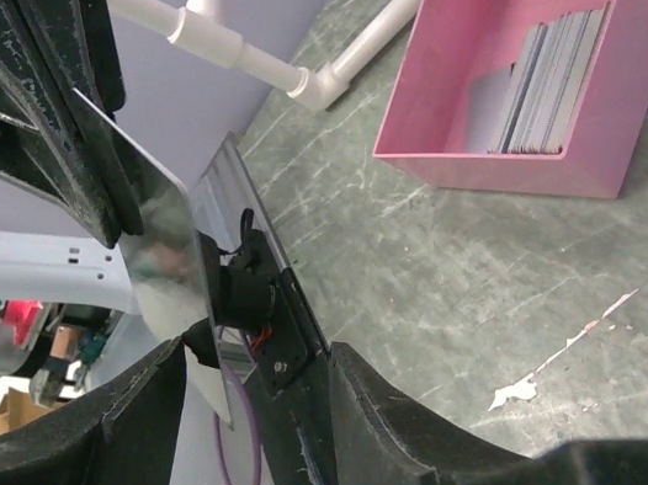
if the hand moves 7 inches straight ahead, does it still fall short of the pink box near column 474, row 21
Yes

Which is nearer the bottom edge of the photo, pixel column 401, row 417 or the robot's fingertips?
Pixel column 401, row 417

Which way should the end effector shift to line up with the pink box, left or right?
right

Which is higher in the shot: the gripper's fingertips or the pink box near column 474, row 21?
The pink box near column 474, row 21

